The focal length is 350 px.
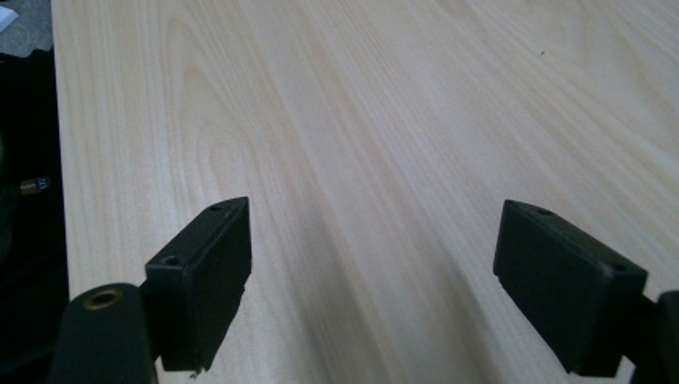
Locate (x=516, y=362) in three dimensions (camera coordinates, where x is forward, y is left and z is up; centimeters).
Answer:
(10.9, -5.6, -5.4)

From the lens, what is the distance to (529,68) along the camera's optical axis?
154mm

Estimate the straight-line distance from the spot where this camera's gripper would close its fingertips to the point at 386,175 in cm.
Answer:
3.3

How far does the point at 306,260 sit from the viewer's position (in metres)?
0.130

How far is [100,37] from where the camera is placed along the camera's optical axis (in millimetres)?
194

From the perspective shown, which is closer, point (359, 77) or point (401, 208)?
point (401, 208)

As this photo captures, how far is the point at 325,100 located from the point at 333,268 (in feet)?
0.252

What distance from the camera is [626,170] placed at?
0.130 m

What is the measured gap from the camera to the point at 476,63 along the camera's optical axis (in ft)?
0.520

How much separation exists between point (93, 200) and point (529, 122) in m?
0.189

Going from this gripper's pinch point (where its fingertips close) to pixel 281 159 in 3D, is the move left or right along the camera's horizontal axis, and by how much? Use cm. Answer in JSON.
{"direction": "left", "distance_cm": 3.4}

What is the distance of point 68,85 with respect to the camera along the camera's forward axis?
0.593 ft

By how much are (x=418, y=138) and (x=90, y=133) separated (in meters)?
0.155

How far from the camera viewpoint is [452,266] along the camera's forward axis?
0.405 ft

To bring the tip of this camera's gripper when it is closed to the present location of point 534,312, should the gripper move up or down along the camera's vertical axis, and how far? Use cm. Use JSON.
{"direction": "down", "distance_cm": 2.2}

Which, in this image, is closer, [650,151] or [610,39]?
[650,151]

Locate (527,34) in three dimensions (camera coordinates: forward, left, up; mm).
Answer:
(162, -88, 74)

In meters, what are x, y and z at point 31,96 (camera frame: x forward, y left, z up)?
(0.306, 0.272, 0.084)

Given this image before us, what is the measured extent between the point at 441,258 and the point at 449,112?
6.4 centimetres

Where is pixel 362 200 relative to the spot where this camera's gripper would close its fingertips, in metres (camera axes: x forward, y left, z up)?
(0.025, -0.001, 0.003)

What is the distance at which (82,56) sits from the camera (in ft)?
0.620

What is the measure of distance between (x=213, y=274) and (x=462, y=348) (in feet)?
0.277

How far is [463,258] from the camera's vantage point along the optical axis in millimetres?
124

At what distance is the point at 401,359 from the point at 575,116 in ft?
0.390

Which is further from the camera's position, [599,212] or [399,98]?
[399,98]
